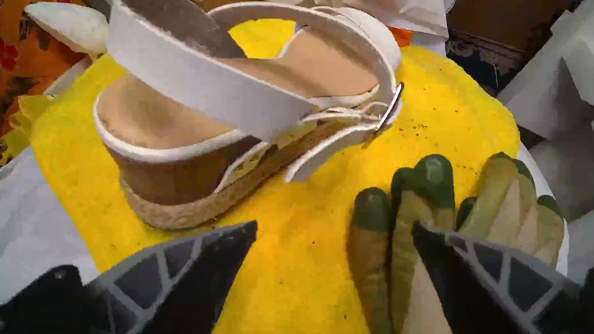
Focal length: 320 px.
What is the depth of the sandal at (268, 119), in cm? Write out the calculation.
Actual span ≈ 11.2 cm
Endpoints: (96, 99), (378, 133)
Apparent span = √((378 - 96)² + (133 - 99)²) = 284 px
Distance from the camera = focal length · actual span / apparent span = 320 · 11.2 / 284 = 12.6 cm
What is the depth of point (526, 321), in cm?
6.2
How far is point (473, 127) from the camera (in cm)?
25.2
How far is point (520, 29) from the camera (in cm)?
156.4
